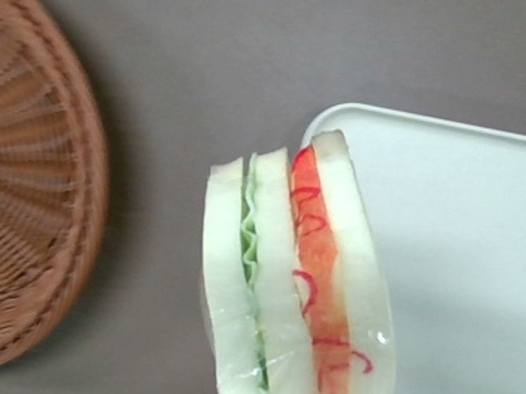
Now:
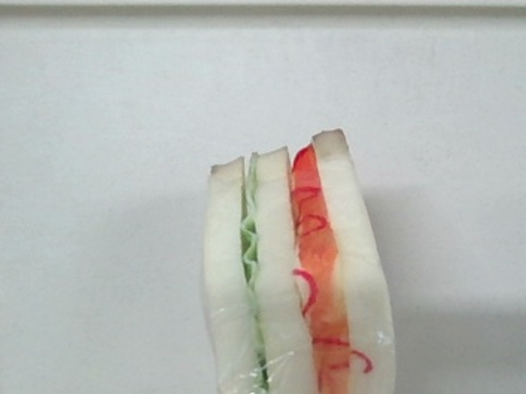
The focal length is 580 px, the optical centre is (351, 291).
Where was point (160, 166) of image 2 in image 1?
[439, 224]
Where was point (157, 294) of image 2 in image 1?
[415, 305]
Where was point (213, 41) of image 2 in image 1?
[494, 152]
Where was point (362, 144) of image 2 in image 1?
out of view
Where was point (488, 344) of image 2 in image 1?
out of view
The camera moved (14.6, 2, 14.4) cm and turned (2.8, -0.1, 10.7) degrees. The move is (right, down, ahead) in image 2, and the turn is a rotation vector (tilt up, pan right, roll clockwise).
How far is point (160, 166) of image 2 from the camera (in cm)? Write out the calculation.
Same point in image 1: (439, 224)
Lens distortion: small
Corrected for the turn = (439, 224) rotated by (-2.8, 0.1, -10.7) degrees = (428, 237)
Disparity in x = 428 - 160 = 268 px
Pixels from centre = 428 - 351 = 77 px
Depth = (focal length * move right - pixels from centre * move ahead) / disparity = (580 * 14.6 - 77 * 14.4) / 268 = (8468 - 1108.8) / 268 = 7359.2 / 268 = 27.5 cm
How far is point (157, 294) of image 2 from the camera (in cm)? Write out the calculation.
Same point in image 1: (415, 305)
Lens distortion: small
Corrected for the turn = (415, 305) rotated by (-2.8, 0.1, -10.7) degrees = (420, 321)
Disparity in x = 420 - 157 = 263 px
Pixels from centre = 420 - 351 = 69 px
Depth = (focal length * move right - pixels from centre * move ahead) / disparity = (580 * 14.6 - 69 * 14.4) / 263 = (8468 - 993.6) / 263 = 7474.4 / 263 = 28.4 cm
